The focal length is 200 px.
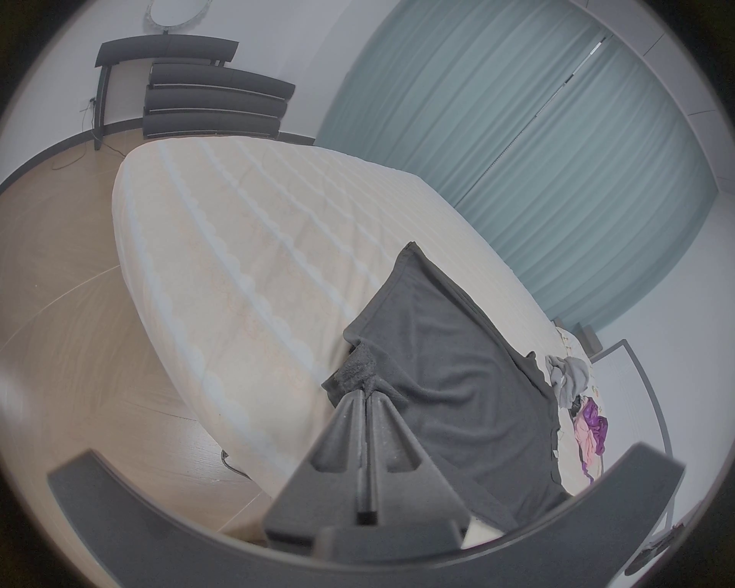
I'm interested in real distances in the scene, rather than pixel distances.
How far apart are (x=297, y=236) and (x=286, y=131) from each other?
7.059ft

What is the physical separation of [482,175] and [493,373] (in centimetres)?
153.5

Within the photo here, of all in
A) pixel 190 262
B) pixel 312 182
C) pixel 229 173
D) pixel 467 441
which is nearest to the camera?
pixel 190 262

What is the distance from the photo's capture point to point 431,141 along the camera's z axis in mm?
1312

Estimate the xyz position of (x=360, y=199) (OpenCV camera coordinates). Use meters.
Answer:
(-0.016, -0.220, 0.434)

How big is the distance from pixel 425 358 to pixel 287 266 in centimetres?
19.9

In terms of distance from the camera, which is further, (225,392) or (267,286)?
(267,286)

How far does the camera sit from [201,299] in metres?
0.15

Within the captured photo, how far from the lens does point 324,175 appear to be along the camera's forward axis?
0.41 metres

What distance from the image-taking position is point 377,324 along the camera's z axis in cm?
22.9

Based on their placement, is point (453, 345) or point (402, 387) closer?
point (402, 387)

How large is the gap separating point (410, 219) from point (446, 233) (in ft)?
0.65

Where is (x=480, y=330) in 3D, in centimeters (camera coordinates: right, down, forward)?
(22.5, 7.3, 35.9)

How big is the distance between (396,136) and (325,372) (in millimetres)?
1934

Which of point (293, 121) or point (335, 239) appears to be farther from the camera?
point (293, 121)

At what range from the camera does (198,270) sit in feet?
0.51

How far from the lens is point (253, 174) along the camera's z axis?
0.917ft

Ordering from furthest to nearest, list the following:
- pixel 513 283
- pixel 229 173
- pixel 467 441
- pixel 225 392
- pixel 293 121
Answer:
pixel 293 121, pixel 513 283, pixel 229 173, pixel 467 441, pixel 225 392

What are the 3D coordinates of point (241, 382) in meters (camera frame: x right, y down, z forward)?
(-0.099, 0.069, 0.132)

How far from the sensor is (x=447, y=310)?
33.5 centimetres

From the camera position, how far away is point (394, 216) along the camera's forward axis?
0.47 m

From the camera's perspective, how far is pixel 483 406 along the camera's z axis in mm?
242

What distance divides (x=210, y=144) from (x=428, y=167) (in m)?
1.59
